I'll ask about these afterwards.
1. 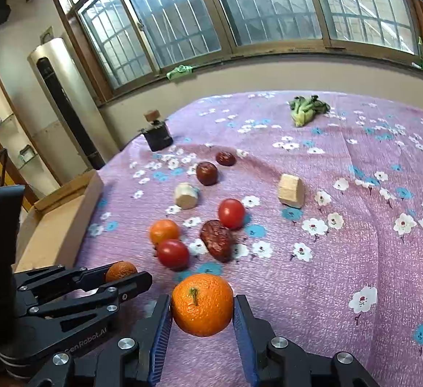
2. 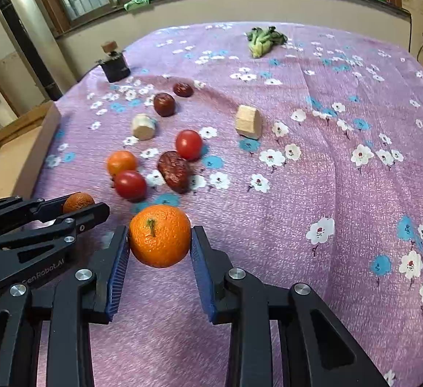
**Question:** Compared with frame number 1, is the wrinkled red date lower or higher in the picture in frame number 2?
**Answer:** Higher

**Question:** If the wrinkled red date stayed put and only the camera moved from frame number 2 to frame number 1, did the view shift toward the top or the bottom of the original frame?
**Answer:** The top

